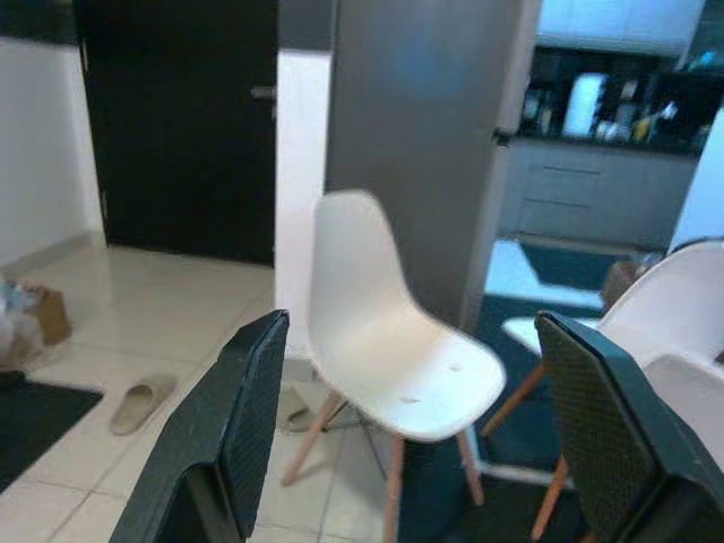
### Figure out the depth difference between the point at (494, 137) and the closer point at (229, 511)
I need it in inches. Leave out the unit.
41.8

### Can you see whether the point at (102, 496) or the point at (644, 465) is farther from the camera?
point at (102, 496)

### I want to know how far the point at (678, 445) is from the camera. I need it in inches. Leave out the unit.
2.6

